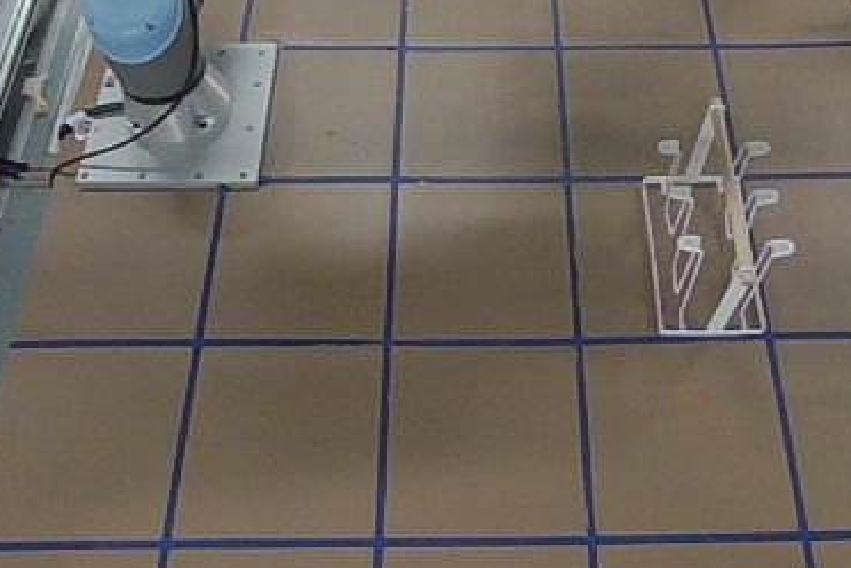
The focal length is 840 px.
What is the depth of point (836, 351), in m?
1.05
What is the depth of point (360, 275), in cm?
110.9
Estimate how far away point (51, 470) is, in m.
0.99
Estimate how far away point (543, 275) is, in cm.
110.7
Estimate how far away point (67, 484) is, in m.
0.98
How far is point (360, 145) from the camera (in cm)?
121.1
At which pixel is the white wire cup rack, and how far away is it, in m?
(708, 264), 1.109 m
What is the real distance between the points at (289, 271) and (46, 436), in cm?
34.3
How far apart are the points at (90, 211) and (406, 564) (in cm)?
63.6
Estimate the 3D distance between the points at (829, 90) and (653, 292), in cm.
44.4
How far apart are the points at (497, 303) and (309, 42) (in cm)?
52.3
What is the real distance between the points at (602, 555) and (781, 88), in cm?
72.4
